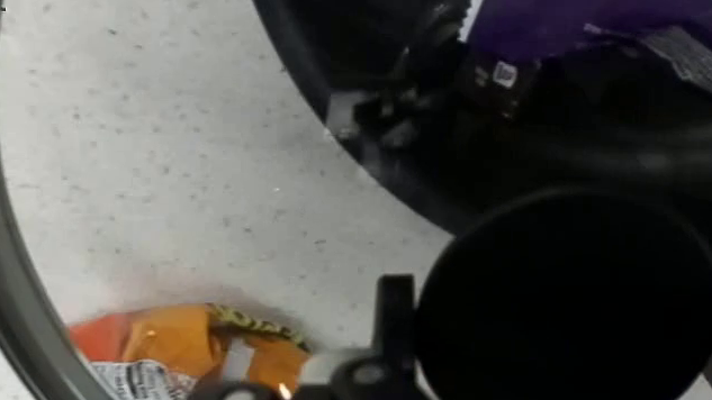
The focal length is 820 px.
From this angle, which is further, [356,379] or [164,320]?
[164,320]

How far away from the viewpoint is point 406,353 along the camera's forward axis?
13.1 cm

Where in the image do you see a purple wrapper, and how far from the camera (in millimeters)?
(639,17), 235 millimeters

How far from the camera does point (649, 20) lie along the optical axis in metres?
0.235

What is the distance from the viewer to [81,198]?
1.068 feet

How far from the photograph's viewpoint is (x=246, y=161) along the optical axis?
0.317 m

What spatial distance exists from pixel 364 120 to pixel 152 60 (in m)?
0.087

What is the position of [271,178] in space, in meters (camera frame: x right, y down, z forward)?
(-0.032, -0.008, 0.321)

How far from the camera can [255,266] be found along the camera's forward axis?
34.2cm

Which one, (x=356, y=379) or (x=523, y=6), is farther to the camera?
(x=523, y=6)

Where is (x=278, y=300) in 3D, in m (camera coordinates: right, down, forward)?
(-0.033, 0.043, 0.351)

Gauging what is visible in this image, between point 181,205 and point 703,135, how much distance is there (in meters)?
0.199

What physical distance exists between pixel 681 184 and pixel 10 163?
248 mm

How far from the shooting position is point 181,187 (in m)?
0.323

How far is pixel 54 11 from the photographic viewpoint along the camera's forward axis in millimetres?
288

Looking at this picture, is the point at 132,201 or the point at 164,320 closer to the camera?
the point at 164,320

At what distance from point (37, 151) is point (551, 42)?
193mm

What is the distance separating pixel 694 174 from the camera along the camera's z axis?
0.955 ft
